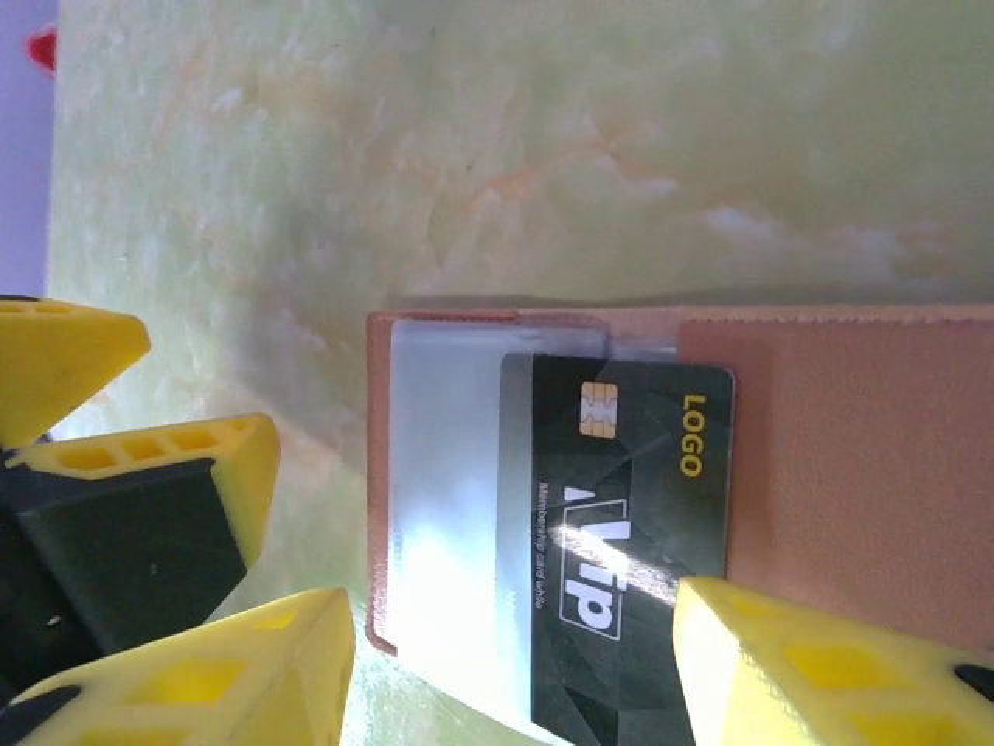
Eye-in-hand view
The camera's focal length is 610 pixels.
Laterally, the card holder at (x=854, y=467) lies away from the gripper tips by 57 mm to the right.
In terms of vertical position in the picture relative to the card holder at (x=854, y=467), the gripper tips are further down.
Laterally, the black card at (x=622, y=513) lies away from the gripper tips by 23 mm to the right.
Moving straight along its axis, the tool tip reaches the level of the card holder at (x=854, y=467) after 15 mm.
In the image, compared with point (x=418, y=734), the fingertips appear higher.
